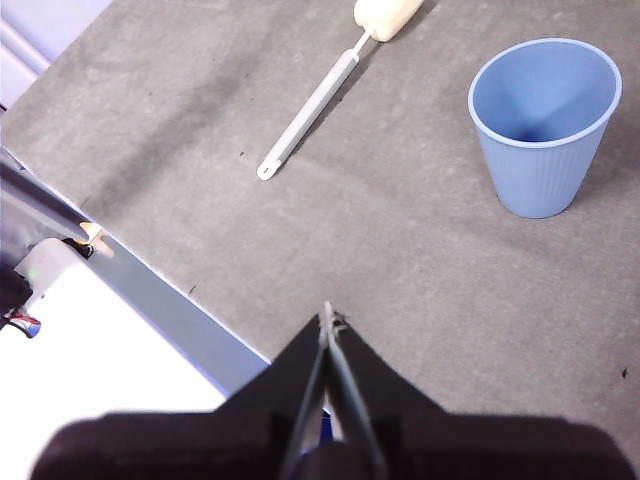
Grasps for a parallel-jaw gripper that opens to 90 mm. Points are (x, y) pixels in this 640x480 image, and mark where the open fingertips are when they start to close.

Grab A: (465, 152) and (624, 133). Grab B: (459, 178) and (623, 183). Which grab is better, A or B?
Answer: A

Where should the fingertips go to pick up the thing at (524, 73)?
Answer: [[466, 126], [622, 119]]

